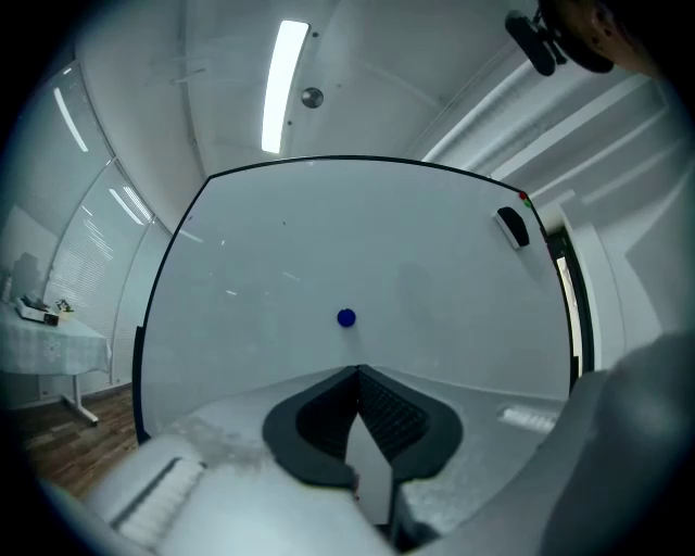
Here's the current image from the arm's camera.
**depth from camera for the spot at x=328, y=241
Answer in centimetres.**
The camera is 32.4 centimetres from the spot at x=328, y=241.

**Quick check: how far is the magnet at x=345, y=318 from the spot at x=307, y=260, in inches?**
That's roughly 5.3 inches.

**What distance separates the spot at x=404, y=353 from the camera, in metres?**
0.251 metres or so.

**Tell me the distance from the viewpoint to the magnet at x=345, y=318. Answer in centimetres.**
I'd say 27.3 centimetres.

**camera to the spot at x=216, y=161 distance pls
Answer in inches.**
About 68.9 inches.

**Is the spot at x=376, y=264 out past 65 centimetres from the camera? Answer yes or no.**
No.

